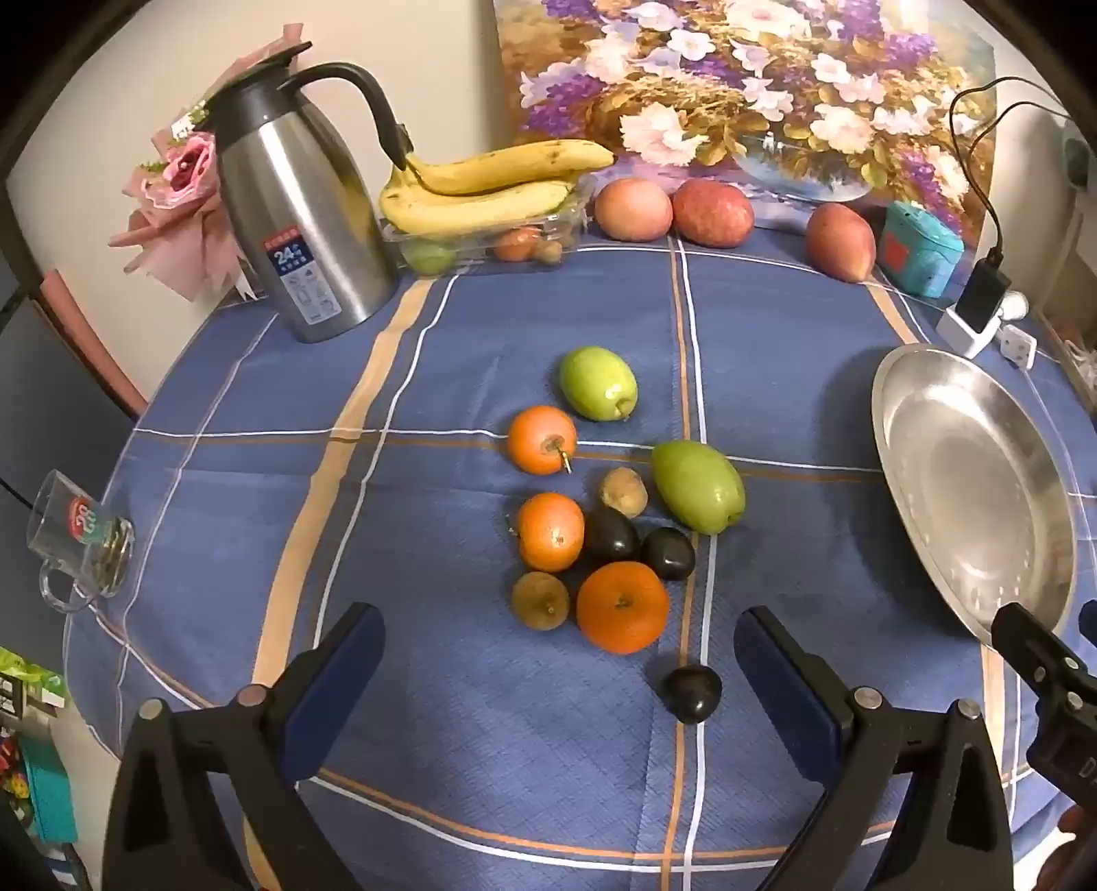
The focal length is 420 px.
Input: Does the brown fruit seen at (840, 242) need a bigger clear spot on the shelf than the kiwi seen at (539, 598) before the robot sets it down?
Output: yes
Input: For a person facing the camera, which one is on their left, the orange seen at (622, 607) or the brown fruit seen at (840, 242)?
Output: the brown fruit
Input: Suppose the brown fruit seen at (840, 242) gets packed so it sits right over the kiwi seen at (539, 598). In the photo, does the brown fruit seen at (840, 242) move left or right?
Output: left
Input: Suppose a gap were cut just big enough for the brown fruit seen at (840, 242) to drop through. Could the kiwi seen at (539, 598) be dropped through it?
Output: yes
Input: Trimming the image from the top edge downward, which of the brown fruit seen at (840, 242) or the kiwi seen at (539, 598) stays visible longer?
Output: the kiwi
Input: Reading the image from its top edge downward, does the brown fruit seen at (840, 242) come before the kiwi seen at (539, 598)?
Output: yes
